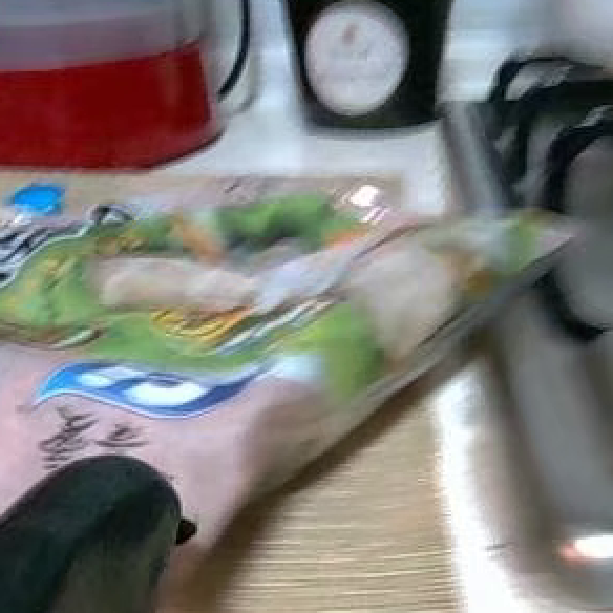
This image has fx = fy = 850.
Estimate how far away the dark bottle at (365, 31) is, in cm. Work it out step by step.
True span ≈ 8.5 cm
Opposite edges: (292, 31), (446, 31)
Apparent span = 446 - 292 = 154 px
Depth = focal length × true span / apparent span = 850 × 8.5 / 154 = 46.9 cm
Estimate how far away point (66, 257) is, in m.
0.201
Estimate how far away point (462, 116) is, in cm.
47.8
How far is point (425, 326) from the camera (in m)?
0.175
